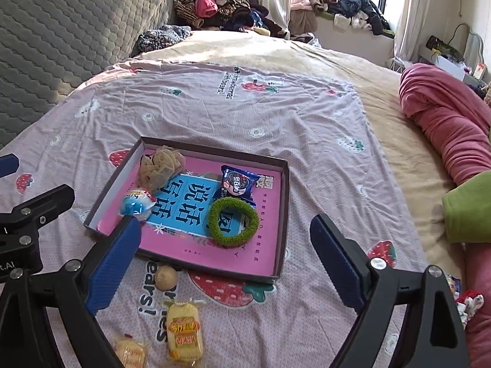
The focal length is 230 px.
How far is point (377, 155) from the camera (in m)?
0.48
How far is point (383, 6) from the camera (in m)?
2.18
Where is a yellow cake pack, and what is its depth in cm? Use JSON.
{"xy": [183, 332], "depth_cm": 19.8}
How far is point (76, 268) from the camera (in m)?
0.07
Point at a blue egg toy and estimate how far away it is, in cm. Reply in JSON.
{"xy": [136, 204], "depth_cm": 30.7}
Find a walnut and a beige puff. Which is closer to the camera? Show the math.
Walnut: pixel (166, 278), depth ≈ 25.9 cm
Beige puff: pixel (160, 167), depth ≈ 38.2 cm
Comparison: 25.9 < 38.2
Answer: walnut
